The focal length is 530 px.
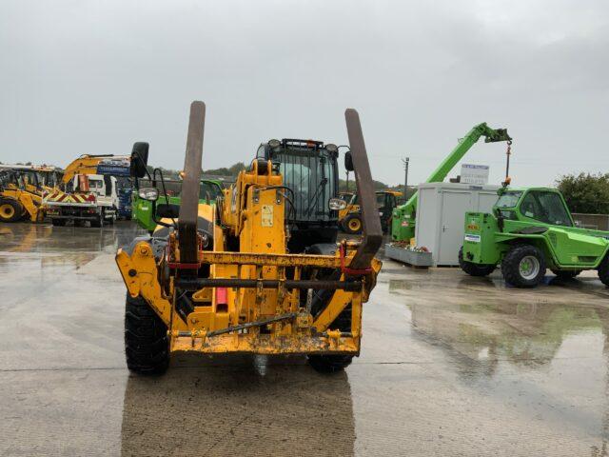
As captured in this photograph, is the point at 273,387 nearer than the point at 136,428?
No

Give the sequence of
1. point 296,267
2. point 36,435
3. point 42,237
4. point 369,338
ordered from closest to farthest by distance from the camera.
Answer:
point 36,435
point 296,267
point 369,338
point 42,237

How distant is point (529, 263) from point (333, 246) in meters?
6.54

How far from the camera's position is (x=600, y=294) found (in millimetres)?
9789

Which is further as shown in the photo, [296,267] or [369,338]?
[369,338]

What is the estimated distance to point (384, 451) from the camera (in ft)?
10.7

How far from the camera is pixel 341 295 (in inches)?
165

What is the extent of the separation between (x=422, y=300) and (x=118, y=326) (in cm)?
459

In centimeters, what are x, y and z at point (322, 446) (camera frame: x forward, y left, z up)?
(330, -11, -137)

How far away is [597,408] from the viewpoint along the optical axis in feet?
13.6

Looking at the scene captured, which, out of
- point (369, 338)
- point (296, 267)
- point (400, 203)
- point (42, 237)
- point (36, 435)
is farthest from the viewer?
point (400, 203)

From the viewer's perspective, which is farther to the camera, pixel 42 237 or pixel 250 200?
pixel 42 237

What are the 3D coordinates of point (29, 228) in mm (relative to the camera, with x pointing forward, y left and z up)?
(19000, 9969, 17)

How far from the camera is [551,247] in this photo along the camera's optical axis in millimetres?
10000

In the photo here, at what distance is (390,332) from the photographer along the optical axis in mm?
6137

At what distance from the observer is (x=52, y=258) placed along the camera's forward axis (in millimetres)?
11039

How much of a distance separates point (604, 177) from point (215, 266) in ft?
114

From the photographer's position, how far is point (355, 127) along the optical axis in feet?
12.6

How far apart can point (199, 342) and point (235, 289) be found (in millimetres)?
567

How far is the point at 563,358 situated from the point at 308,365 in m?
2.72

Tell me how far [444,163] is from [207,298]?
518 inches

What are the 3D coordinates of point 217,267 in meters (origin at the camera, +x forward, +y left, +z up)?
(4.24, 0.70, -0.31)

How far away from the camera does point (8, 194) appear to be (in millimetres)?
21266
